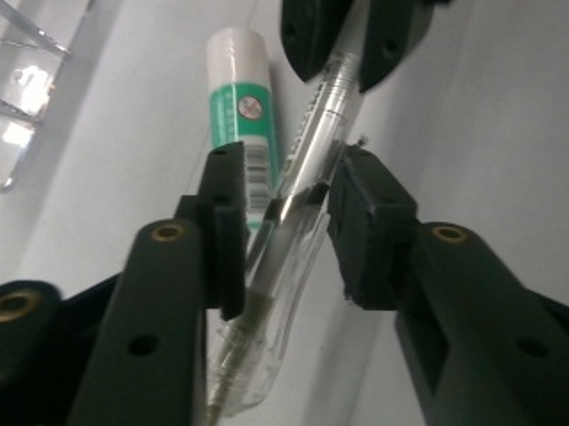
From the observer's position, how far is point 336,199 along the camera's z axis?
0.286 ft

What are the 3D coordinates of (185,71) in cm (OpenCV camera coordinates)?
(-4.7, -6.8, 18.2)

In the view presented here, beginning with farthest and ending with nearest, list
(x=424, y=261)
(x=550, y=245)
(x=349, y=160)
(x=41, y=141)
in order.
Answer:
(x=41, y=141) > (x=550, y=245) > (x=349, y=160) > (x=424, y=261)

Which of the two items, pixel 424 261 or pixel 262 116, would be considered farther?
pixel 262 116

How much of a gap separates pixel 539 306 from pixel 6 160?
23.6cm

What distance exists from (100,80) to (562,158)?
205mm

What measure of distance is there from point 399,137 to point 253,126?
0.185 feet

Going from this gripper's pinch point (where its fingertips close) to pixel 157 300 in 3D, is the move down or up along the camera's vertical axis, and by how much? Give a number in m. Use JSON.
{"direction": "down", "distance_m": 0.017}

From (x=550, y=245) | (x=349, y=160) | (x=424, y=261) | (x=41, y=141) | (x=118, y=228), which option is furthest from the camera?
(x=41, y=141)

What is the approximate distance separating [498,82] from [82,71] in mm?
196

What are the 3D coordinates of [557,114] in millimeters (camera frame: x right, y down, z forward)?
(95, -34, 139)

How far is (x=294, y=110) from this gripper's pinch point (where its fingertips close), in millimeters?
68

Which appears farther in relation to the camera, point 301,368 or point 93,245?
point 93,245

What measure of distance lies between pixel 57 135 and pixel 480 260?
0.205 metres

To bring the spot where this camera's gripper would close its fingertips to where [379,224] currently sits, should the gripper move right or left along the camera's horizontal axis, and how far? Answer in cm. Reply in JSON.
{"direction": "right", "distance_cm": 1.9}

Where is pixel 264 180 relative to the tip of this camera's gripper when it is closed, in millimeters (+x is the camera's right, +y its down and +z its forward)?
(-6, -7, 30)

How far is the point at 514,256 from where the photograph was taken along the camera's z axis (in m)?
0.134

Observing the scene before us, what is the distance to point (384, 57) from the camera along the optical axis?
85 millimetres

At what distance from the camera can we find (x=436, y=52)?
0.507 ft

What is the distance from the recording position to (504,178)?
139 millimetres

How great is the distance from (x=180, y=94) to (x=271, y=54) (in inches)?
1.83

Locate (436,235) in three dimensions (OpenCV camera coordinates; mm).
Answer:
(27, 4, 70)

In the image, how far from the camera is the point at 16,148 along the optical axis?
0.645ft

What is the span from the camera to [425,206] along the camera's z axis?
144mm

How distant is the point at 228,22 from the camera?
0.597ft

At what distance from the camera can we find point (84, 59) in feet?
0.657
